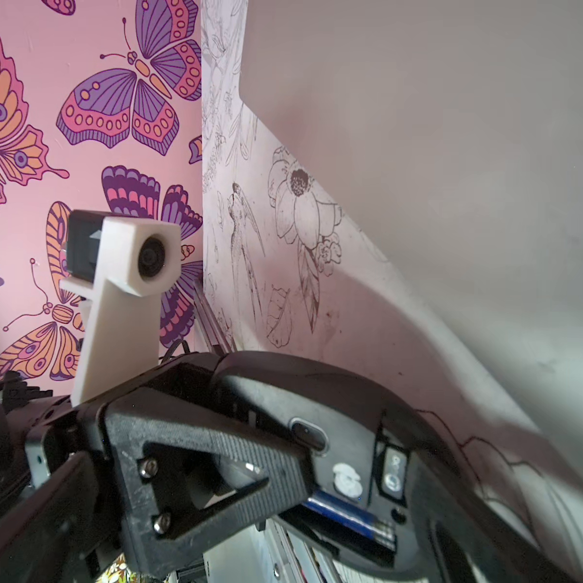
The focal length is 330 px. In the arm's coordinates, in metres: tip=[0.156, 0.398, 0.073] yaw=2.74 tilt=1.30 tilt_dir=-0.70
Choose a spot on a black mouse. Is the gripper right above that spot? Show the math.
Black mouse: pixel (345, 404)
Going straight down, the gripper lands at: (345, 452)
Gap right in the image ~ -0.006 m
Gap up in the image ~ 0.012 m
Image right, in the arm's axes = (cos(yaw), sin(yaw)) = (cos(2.74), sin(2.74)) = (-0.920, 0.391)
Image up, in the arm's axes = (-sin(yaw), cos(yaw)) = (-0.391, -0.920)
Move = gap right * image right + gap up * image up = -0.006 * (-0.920, 0.391) + 0.012 * (-0.391, -0.920) = (0.001, -0.013) m
Target = tip + move = (0.156, 0.398) + (0.001, -0.013) = (0.157, 0.385) m
Length of the move = sqrt(0.001**2 + (-0.013)**2) = 0.013 m
Lined up (within 0.02 m)? 0.013 < 0.02, so yes
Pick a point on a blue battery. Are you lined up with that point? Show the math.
Blue battery: pixel (345, 514)
Going straight down, the gripper lands at: (345, 452)
Gap right in the image ~ 0.000 m
Gap up in the image ~ -0.022 m
Image right, in the arm's axes = (cos(yaw), sin(yaw)) = (cos(2.74), sin(2.74)) = (-0.920, 0.391)
Image up, in the arm's axes = (-sin(yaw), cos(yaw)) = (-0.391, -0.920)
Move = gap right * image right + gap up * image up = 0.000 * (-0.920, 0.391) + (-0.022) * (-0.391, -0.920) = (0.009, 0.020) m
Target = tip + move = (0.156, 0.398) + (0.009, 0.020) = (0.165, 0.418) m
Length of the move = sqrt(0.009**2 + 0.020**2) = 0.022 m
Lined up (within 0.02 m)? 0.022 >= 0.02, so no
